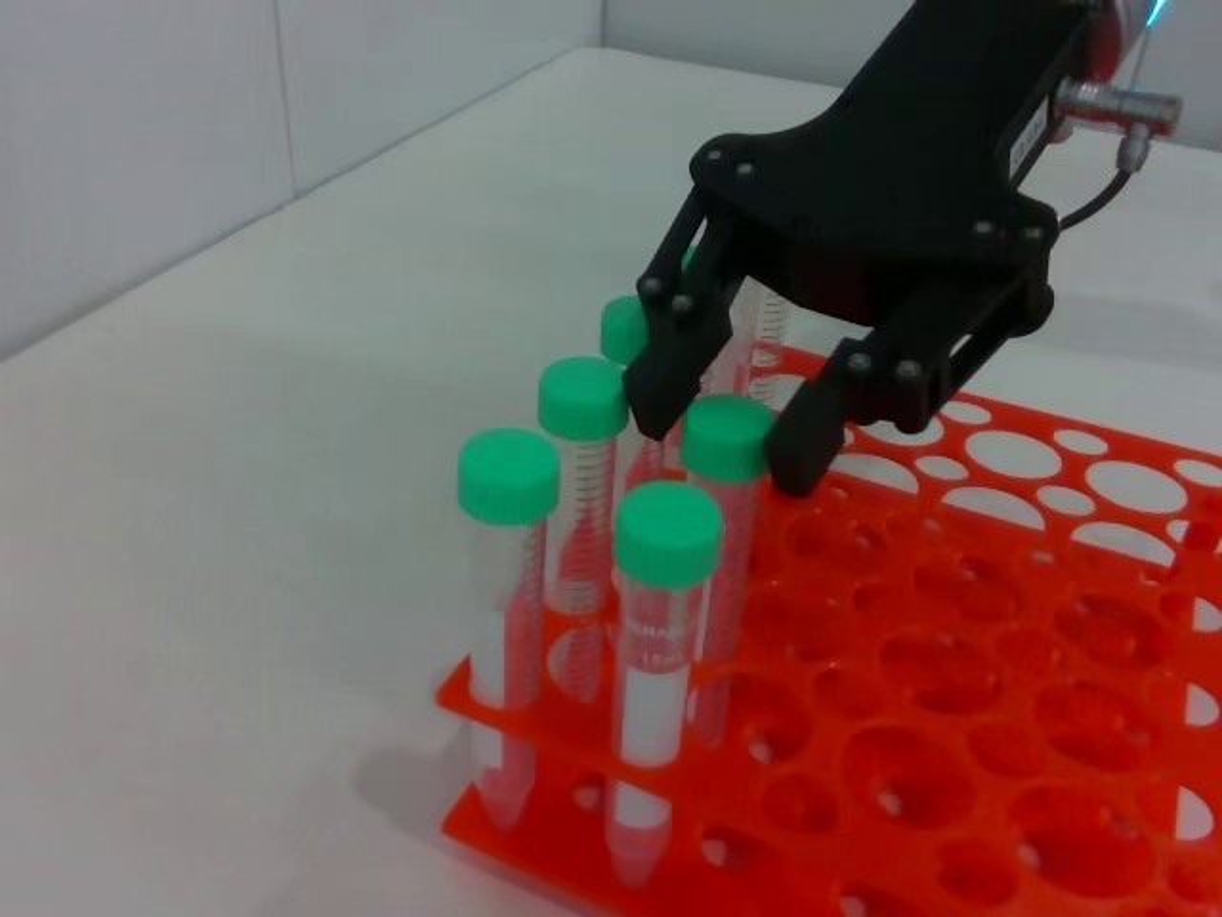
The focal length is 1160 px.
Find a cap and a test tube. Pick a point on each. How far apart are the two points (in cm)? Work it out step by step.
Cap: at (669, 524), depth ≈ 21.9 cm
Test tube: at (506, 467), depth ≈ 23.2 cm
Gap across the image ≈ 3.3 cm
Depth gap = 23.2 − 21.9 = 1.3 cm
Straight-line distance = √(gap across the image² + depth gap²) = √(3.3² + 1.3²) = 3.5 cm
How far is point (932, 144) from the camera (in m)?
0.253
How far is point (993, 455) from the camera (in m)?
0.438
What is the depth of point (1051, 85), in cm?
26.4
